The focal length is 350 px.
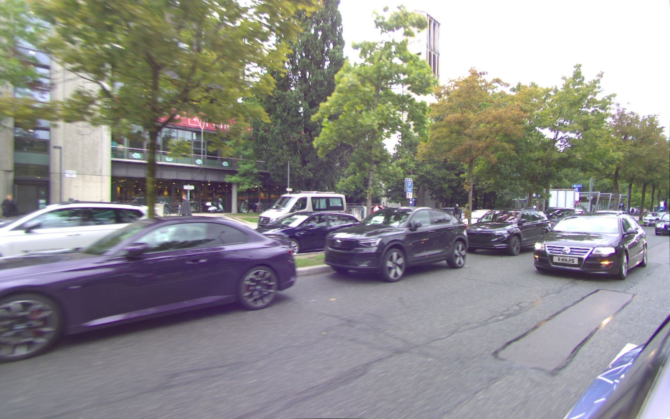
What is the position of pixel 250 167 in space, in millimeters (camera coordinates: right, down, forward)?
(-6944, -3159, 30014)

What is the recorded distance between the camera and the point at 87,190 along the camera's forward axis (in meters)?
25.7

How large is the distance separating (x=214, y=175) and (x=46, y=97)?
2810cm

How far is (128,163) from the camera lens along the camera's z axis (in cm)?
2852

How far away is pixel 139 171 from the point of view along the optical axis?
95.4ft

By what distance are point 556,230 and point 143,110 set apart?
9423 mm

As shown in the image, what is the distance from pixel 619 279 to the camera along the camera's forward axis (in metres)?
7.40

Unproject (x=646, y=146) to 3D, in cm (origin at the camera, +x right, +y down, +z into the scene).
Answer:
(2797, -507, 3066)

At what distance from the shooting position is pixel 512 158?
18.8m

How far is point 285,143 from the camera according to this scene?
30125 millimetres

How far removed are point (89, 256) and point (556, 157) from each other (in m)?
19.4

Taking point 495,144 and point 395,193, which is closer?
point 495,144

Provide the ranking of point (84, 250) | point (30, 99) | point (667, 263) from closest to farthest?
point (84, 250) < point (30, 99) < point (667, 263)

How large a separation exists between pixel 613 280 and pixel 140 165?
31.3 m

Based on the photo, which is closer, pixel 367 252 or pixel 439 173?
pixel 367 252

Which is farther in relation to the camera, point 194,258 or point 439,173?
point 439,173

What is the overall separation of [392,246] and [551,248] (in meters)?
3.75

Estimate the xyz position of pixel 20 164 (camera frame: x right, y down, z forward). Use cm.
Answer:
(-2163, -275, 2419)

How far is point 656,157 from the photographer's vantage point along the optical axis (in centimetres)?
3301

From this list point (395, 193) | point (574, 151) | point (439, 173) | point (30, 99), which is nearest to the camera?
point (30, 99)

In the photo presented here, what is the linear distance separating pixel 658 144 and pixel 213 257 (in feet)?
128

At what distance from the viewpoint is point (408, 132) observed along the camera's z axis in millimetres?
11002

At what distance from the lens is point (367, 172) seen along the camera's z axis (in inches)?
472
